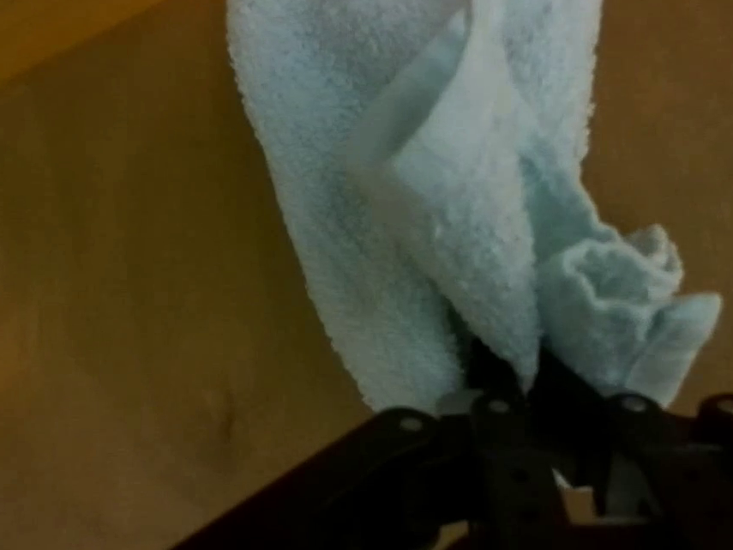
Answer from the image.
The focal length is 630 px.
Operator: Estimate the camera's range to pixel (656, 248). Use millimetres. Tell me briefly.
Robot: Somewhere near 151 millimeters.
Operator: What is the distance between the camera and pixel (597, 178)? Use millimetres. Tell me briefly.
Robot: Depth: 174 millimeters.
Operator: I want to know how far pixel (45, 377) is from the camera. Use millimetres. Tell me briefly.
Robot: Roughly 256 millimeters.
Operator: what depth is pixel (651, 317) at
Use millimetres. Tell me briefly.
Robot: Roughly 142 millimeters.
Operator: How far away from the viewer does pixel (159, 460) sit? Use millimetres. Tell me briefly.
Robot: Roughly 229 millimeters.
